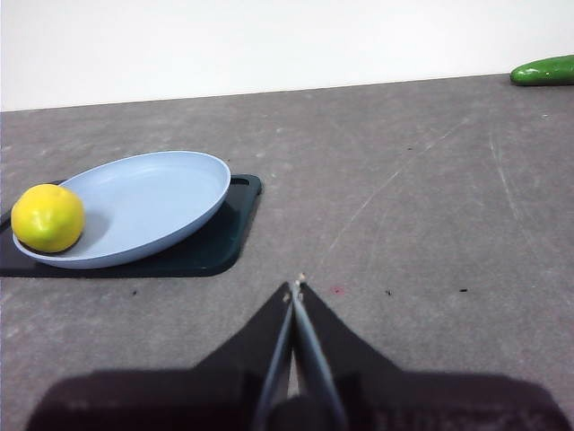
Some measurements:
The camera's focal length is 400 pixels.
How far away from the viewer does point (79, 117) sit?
73.0 cm.

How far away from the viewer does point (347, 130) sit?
56.3 cm.

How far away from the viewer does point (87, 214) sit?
41.0 cm.

